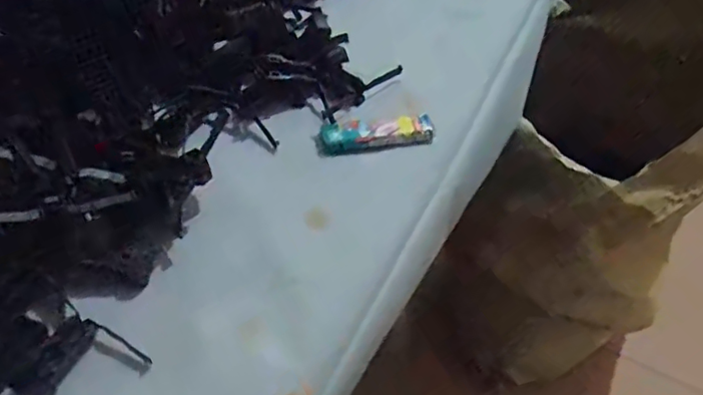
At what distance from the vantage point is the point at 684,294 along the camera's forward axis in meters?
0.775

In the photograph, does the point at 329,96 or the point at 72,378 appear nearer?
the point at 72,378

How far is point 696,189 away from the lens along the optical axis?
45.6 centimetres

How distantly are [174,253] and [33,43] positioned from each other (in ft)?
0.512

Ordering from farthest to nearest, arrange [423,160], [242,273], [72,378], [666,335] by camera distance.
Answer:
1. [666,335]
2. [423,160]
3. [242,273]
4. [72,378]

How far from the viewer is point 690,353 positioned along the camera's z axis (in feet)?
2.680

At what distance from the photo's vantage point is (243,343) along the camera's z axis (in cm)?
32.9

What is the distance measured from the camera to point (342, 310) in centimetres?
34.7

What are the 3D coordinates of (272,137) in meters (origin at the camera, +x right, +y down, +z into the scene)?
(-0.056, -0.043, 0.419)

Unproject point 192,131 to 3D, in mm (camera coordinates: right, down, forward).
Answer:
(-109, -45, 399)

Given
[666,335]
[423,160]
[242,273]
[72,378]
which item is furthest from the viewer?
[666,335]

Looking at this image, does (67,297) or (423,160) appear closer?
(67,297)

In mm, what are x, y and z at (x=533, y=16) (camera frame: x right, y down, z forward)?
(163, -162, 522)

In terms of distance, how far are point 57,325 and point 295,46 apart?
0.249m

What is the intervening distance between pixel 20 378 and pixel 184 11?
0.877 ft

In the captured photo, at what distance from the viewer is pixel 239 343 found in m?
0.328

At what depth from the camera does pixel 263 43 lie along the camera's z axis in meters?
0.441

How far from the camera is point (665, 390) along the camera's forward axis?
34.94 inches

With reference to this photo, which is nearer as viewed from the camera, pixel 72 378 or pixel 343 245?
pixel 72 378

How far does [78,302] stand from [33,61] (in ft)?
0.490

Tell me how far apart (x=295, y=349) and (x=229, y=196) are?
113 millimetres

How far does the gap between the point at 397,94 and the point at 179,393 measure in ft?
0.865

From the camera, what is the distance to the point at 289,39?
17.35 inches
